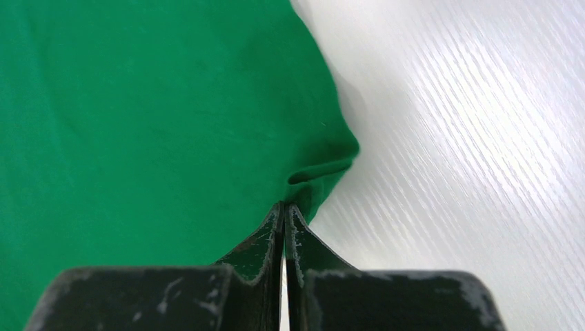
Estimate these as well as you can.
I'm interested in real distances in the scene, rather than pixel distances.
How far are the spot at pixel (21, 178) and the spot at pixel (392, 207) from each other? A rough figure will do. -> 30 centimeters.
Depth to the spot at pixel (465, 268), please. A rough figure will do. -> 15 centimeters.
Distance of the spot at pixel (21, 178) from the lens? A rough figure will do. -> 25 centimeters.
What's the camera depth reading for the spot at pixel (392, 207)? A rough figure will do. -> 16 centimeters.
